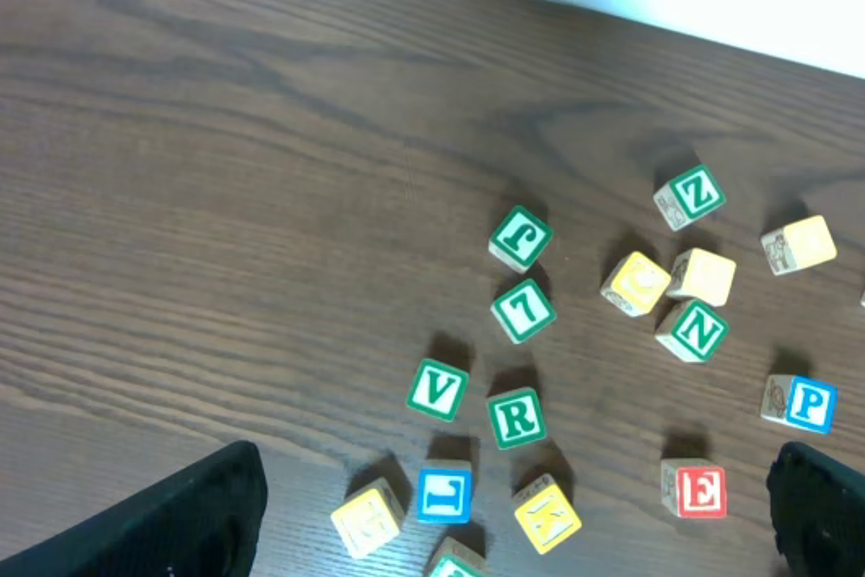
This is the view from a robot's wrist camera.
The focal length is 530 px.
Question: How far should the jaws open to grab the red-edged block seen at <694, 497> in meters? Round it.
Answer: ~0.04m

